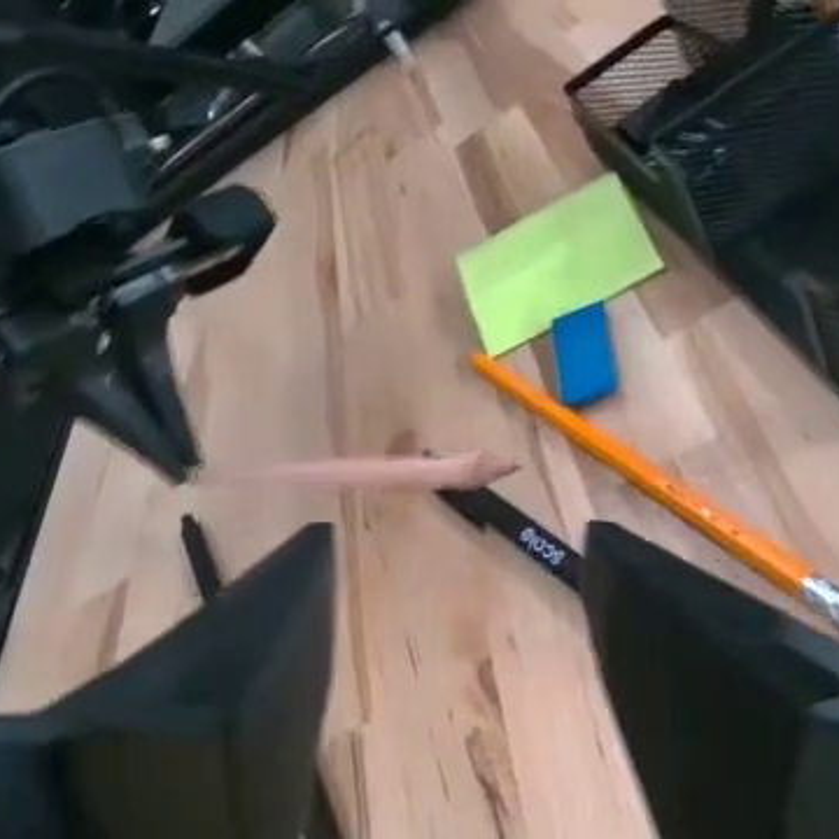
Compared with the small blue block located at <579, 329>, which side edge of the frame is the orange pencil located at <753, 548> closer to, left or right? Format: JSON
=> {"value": "right"}
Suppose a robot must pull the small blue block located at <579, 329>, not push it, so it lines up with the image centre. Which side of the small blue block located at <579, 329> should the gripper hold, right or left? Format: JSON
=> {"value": "left"}
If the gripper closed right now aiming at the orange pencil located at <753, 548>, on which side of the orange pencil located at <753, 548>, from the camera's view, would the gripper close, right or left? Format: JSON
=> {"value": "left"}
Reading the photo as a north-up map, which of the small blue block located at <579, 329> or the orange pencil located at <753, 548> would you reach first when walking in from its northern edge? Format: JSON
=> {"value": "the small blue block"}
